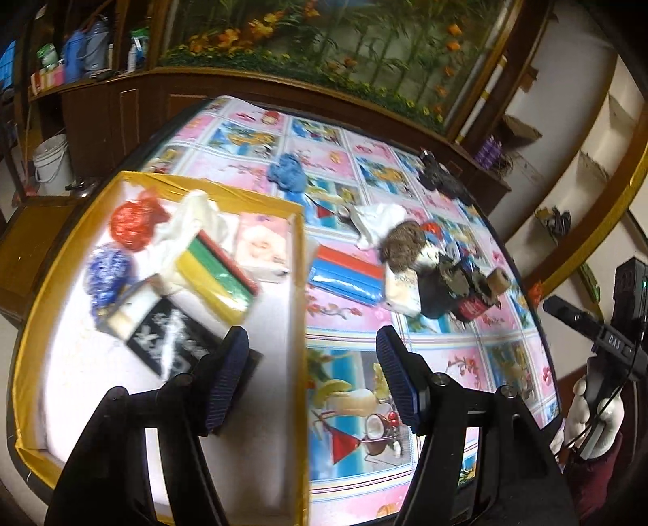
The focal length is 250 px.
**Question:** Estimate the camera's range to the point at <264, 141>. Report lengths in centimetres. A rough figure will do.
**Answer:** about 44 centimetres

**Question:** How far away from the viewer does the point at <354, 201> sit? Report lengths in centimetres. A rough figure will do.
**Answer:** about 40 centimetres

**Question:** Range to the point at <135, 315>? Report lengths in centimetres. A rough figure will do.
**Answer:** about 15 centimetres

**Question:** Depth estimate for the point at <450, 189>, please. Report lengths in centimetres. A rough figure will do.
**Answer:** about 55 centimetres

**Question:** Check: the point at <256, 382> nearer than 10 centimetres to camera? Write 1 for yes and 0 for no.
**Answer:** 0

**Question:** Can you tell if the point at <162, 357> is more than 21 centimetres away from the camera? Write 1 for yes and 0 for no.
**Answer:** 0

